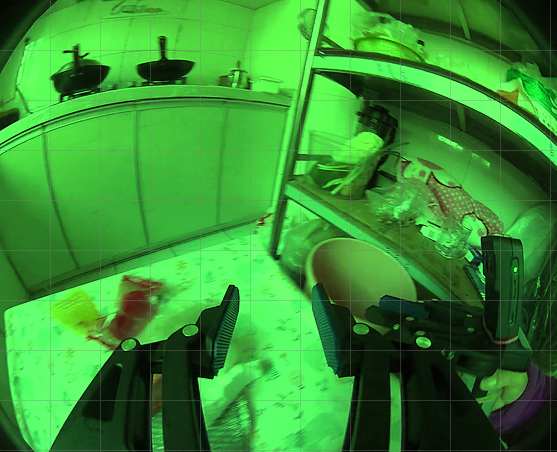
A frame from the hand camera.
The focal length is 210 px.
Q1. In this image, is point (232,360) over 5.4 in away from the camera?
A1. yes

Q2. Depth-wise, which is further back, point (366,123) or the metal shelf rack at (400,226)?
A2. point (366,123)

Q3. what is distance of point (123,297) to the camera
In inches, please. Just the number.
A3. 8.2

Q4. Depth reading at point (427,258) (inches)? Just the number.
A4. 15.4

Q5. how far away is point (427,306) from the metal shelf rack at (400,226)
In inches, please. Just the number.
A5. 13.6

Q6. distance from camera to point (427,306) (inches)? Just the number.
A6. 7.2

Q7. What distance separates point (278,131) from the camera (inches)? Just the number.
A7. 41.5

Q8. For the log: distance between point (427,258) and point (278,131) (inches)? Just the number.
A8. 37.8

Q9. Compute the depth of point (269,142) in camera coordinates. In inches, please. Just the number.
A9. 41.9

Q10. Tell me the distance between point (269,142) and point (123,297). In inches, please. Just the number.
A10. 41.0

